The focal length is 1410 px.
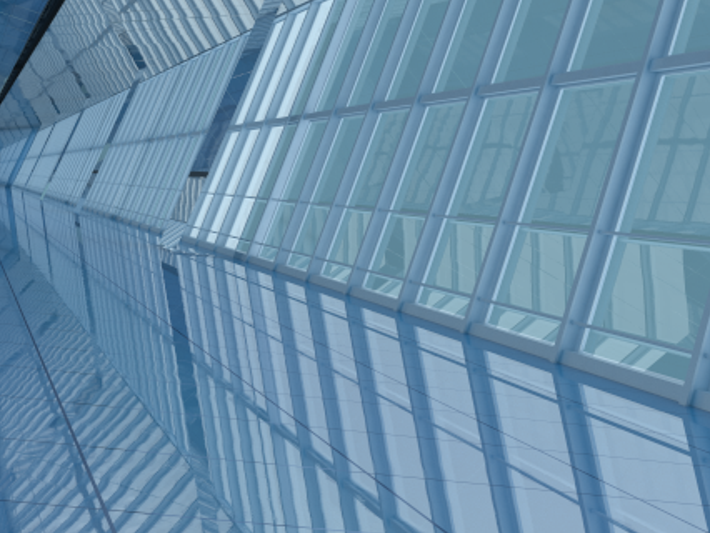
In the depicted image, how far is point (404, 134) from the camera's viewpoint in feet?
56.8

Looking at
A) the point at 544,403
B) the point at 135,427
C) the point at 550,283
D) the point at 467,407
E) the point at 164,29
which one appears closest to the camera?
the point at 135,427

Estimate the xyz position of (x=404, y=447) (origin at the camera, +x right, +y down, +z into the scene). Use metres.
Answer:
(0.18, 0.65, 6.28)

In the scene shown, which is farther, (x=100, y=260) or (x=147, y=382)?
(x=100, y=260)

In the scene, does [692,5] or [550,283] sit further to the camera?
[692,5]

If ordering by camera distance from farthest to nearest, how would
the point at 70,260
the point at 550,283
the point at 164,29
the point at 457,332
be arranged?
the point at 550,283 > the point at 164,29 > the point at 70,260 > the point at 457,332

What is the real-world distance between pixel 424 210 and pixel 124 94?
2848 cm

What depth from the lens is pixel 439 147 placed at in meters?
32.8

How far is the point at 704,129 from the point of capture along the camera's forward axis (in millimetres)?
35591

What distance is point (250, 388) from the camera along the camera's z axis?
24.5 feet

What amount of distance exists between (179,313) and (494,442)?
16.4ft

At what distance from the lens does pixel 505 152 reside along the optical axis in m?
32.3

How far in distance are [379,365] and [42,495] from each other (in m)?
5.14

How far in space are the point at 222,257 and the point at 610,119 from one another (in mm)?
13444

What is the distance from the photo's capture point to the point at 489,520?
197 inches

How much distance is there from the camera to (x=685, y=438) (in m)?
7.84

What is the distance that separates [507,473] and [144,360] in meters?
2.66

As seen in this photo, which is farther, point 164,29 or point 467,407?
point 164,29

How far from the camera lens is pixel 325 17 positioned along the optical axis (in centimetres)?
2367

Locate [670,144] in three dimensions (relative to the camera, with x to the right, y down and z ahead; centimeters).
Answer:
(734, -276, 3478)

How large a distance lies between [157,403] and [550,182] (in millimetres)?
26615

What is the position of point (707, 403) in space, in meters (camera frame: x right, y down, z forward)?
(2.05, 0.71, 9.39)

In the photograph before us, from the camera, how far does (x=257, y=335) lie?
10431 millimetres
